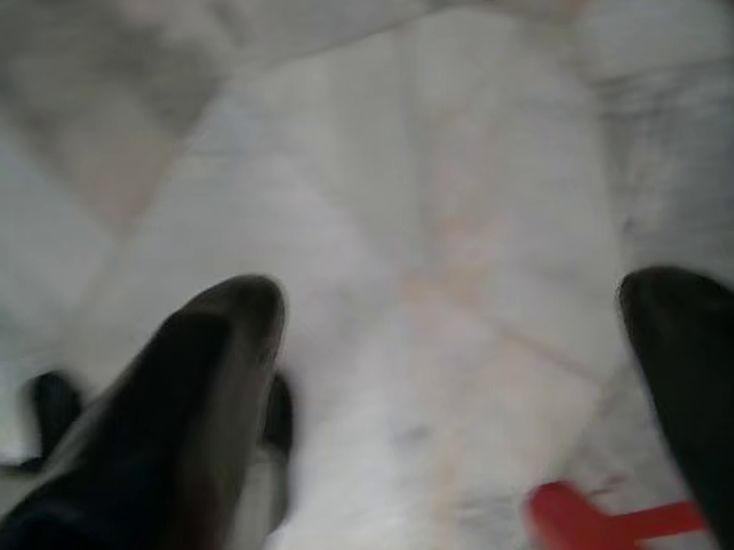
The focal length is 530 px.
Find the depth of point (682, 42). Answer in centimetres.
84.9 centimetres.

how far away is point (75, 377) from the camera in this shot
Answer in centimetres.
67.1 centimetres.

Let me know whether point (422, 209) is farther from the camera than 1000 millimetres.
No.

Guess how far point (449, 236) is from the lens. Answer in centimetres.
67.6 centimetres.

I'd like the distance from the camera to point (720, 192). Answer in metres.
0.838 metres.

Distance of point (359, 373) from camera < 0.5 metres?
No.

